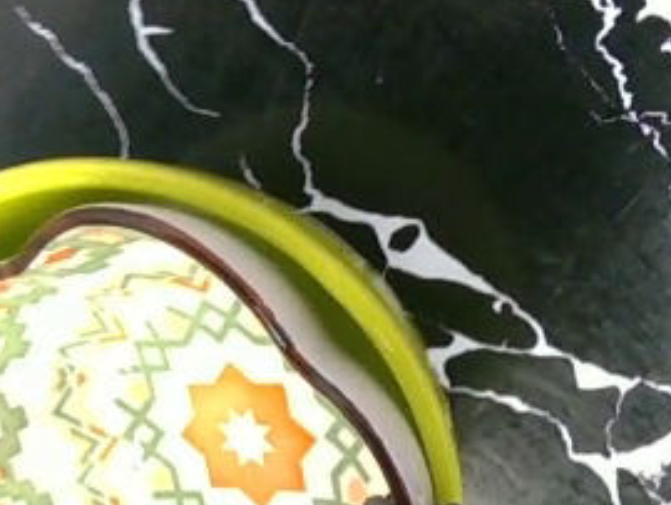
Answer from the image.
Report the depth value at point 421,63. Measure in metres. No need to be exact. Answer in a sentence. Point 421,63 is at a depth of 0.19 metres.
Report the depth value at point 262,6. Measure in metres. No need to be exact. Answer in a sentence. Point 262,6 is at a depth of 0.20 metres.
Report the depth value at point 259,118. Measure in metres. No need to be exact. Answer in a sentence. Point 259,118 is at a depth of 0.20 metres.
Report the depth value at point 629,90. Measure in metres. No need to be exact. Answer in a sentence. Point 629,90 is at a depth of 0.18 metres.
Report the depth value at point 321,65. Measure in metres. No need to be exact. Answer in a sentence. Point 321,65 is at a depth of 0.20 metres.
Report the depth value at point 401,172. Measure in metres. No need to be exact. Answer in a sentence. Point 401,172 is at a depth of 0.20 metres.
